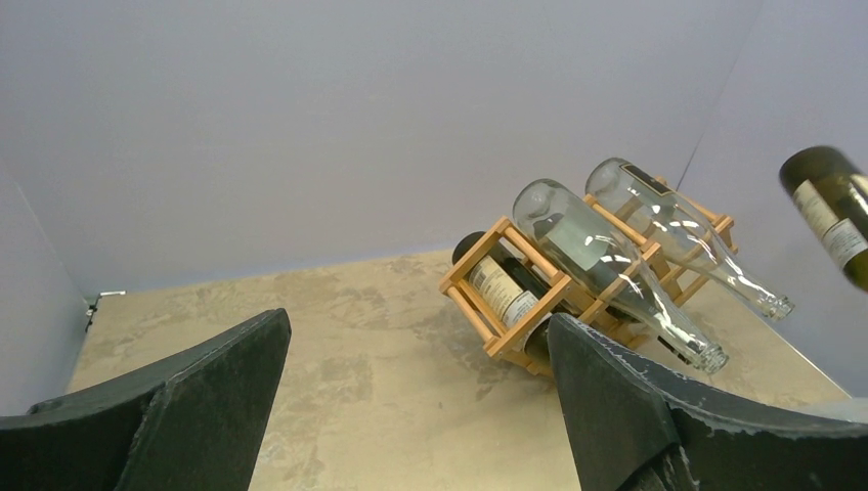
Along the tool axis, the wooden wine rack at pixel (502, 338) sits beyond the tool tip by 17.4 centimetres.
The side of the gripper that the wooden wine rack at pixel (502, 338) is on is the right.
